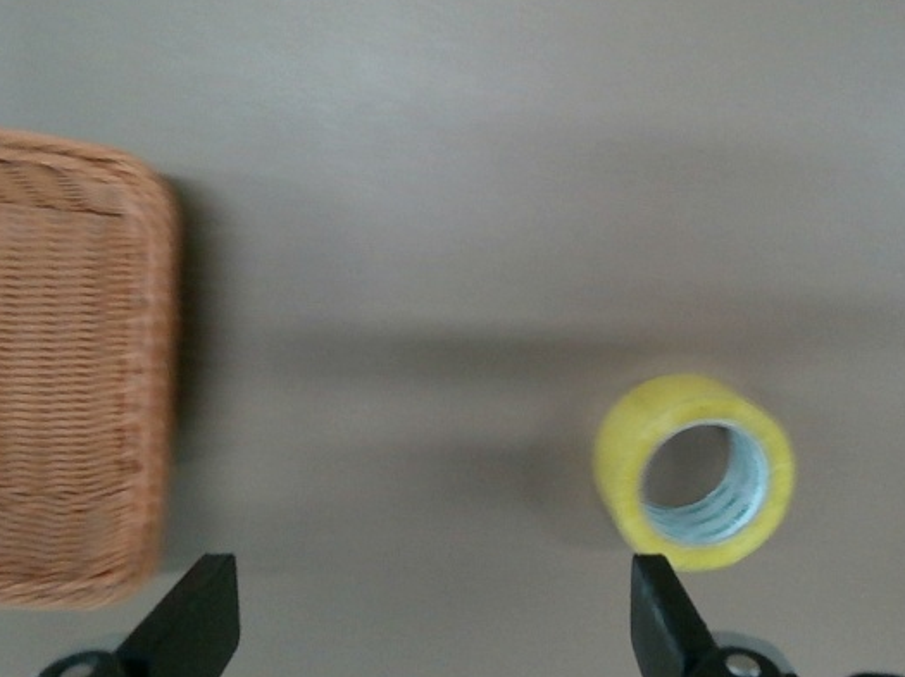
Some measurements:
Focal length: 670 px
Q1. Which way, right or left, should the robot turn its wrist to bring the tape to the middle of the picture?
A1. Right

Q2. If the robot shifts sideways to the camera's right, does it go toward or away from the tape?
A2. Toward

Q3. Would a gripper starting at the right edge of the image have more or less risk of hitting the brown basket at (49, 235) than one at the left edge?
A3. Less

